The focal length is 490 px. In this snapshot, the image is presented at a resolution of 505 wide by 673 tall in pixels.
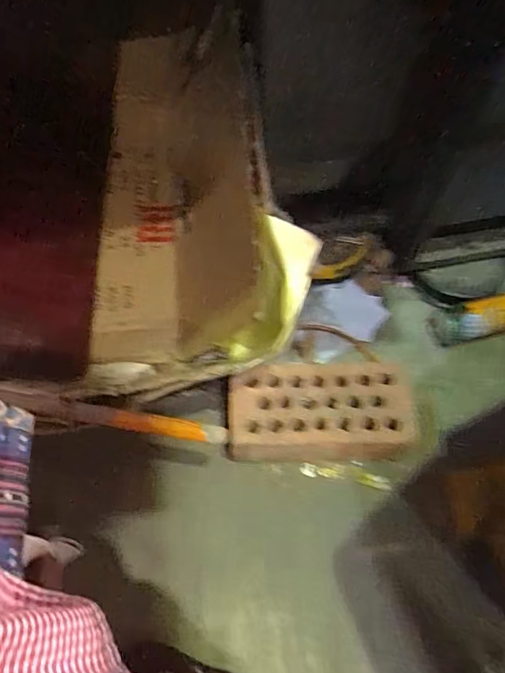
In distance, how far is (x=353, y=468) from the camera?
0.672 m

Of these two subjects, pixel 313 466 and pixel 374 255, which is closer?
pixel 313 466

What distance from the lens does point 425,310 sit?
0.953 m

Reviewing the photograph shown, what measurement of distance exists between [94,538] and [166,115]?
2.170 feet

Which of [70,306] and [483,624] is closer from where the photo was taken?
[483,624]

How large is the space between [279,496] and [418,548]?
0.639 feet

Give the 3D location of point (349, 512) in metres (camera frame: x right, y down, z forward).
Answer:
(0.129, 0.234, 0.645)

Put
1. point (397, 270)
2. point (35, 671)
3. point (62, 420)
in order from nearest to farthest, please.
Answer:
point (35, 671) → point (62, 420) → point (397, 270)

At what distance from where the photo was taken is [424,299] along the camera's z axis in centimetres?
95.0

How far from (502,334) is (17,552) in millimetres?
840

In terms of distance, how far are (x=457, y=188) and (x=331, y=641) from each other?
72.3cm

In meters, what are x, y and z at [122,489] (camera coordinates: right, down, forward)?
(-0.176, 0.208, 0.655)

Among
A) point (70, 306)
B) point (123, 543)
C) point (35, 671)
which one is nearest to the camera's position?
point (35, 671)

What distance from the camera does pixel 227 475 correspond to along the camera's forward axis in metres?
0.674

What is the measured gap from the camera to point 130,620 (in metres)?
0.581

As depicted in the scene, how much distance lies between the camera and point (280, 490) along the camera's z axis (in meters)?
0.665

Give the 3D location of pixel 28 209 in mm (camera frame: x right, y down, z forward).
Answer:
(-336, -189, 749)

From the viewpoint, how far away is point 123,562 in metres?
0.614

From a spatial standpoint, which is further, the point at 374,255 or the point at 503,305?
the point at 374,255

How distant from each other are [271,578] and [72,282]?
511mm

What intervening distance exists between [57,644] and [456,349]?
0.803 m

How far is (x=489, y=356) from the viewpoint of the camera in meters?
0.887

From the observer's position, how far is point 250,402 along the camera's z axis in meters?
0.639
